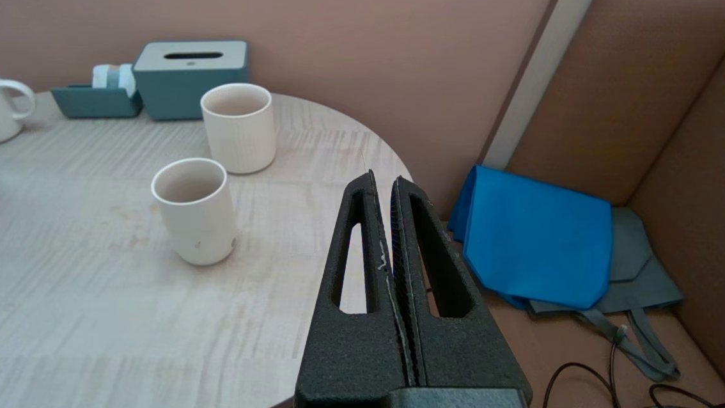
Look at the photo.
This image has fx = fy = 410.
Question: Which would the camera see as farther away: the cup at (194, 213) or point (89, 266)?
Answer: Point (89, 266)

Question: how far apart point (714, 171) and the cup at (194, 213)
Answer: 84.7 cm

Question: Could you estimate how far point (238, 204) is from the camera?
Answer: 53.6 cm

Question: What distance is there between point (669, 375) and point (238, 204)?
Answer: 78.8 cm

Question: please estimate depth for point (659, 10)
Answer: 64.6 cm

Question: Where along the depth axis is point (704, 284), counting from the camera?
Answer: 75.2 cm

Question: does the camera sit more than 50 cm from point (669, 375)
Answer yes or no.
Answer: Yes

